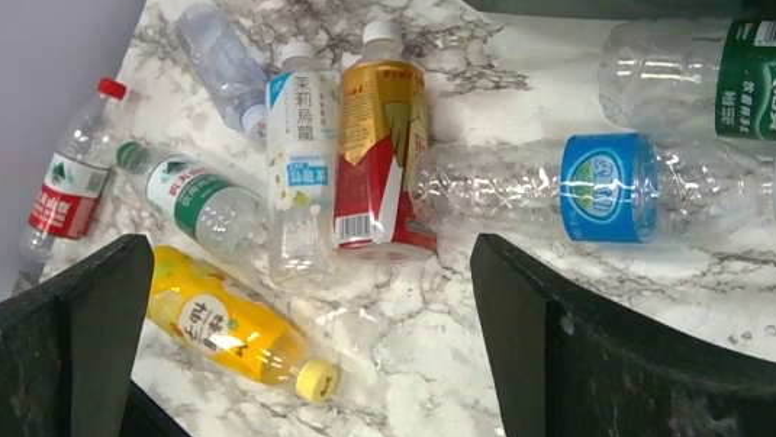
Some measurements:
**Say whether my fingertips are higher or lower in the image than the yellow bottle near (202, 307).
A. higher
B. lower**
A

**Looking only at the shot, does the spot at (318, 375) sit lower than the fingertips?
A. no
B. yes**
B

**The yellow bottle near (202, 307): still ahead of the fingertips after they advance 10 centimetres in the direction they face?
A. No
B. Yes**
B

